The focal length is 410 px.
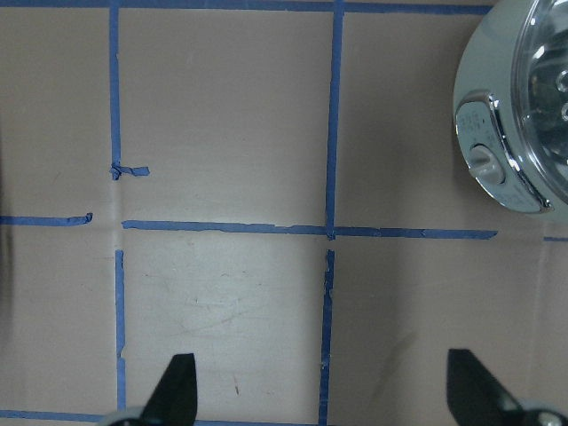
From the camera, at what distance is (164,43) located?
43.9 cm

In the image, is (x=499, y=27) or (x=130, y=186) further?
(x=130, y=186)

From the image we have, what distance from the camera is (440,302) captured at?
464mm

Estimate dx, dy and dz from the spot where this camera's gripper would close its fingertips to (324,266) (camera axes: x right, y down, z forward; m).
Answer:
(0.029, 0.003, 0.303)

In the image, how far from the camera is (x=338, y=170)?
1.477 feet

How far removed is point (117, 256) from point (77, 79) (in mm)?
200

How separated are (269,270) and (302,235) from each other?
0.179ft

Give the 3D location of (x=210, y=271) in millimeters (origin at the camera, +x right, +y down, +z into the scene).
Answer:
(-88, 67, 467)

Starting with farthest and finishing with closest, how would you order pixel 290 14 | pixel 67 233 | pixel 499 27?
pixel 67 233 → pixel 290 14 → pixel 499 27

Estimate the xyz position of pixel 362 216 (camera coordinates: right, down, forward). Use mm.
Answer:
(83, 5, 455)

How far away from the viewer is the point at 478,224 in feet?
1.484

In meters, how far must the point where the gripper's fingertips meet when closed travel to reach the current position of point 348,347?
0.333

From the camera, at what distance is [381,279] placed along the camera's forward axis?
0.463 m

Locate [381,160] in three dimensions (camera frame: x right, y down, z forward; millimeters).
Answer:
(102, -57, 448)

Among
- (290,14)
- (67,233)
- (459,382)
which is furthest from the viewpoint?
(67,233)

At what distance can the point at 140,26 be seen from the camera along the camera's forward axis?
1.436 ft

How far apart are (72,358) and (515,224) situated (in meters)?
0.531

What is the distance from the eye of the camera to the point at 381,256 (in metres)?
0.460

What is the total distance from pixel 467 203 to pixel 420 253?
0.244 feet

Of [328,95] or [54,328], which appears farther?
[54,328]

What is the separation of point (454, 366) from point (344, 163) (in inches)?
12.92

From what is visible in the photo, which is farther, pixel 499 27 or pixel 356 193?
pixel 356 193

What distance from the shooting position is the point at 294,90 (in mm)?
442

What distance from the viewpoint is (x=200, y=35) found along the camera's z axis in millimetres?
437

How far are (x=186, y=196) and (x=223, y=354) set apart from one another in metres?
0.188

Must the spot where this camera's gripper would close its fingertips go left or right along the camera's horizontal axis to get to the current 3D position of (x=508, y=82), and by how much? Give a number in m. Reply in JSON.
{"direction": "right", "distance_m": 0.159}

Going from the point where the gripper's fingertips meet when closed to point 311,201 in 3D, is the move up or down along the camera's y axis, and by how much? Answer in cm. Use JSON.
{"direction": "up", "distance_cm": 7.0}
